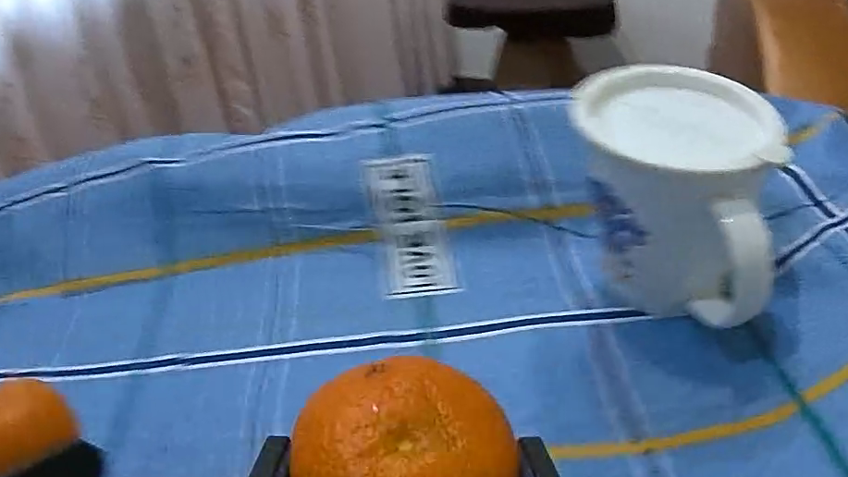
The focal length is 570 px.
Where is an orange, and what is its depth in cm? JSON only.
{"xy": [405, 475], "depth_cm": 9.3}
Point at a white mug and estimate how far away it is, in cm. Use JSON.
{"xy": [682, 145], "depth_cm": 21.0}
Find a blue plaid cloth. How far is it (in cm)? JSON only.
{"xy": [190, 283], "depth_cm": 33.4}
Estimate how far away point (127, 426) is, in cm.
25.4
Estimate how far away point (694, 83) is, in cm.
24.5
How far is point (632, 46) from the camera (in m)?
2.030
